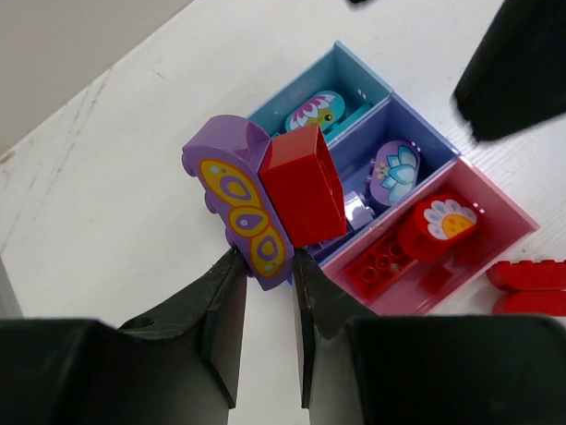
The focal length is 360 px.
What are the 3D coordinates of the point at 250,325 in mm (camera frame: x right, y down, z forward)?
(-31, 109, 348)

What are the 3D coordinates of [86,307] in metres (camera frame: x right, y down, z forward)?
(-0.217, 0.104, 0.394)

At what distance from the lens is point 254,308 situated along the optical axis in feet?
1.16

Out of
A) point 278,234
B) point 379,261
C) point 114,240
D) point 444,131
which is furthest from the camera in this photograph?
point 114,240

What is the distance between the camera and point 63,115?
1.559 feet

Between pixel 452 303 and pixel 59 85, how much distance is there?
0.51 meters

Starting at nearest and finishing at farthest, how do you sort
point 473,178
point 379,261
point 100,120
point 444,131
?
point 473,178, point 379,261, point 444,131, point 100,120

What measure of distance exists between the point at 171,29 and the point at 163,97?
0.10 meters

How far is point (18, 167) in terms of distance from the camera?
0.47 metres

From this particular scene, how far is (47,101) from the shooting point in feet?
1.51

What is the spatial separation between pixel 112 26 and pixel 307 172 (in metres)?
0.44

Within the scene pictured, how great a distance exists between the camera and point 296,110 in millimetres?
360

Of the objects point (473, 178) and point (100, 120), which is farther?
point (100, 120)

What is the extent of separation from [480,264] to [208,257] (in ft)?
0.82

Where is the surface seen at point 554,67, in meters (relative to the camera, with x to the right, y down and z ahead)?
(0.036, -0.019, 0.047)

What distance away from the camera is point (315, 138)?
12.0 centimetres

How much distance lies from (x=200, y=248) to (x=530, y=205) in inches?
12.46

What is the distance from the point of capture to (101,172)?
0.44 metres

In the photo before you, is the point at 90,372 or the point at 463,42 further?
the point at 463,42

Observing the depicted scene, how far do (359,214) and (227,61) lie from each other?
0.848ft

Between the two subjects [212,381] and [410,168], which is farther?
[410,168]

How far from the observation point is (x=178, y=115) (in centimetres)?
43.3

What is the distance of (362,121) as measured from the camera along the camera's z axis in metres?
0.30
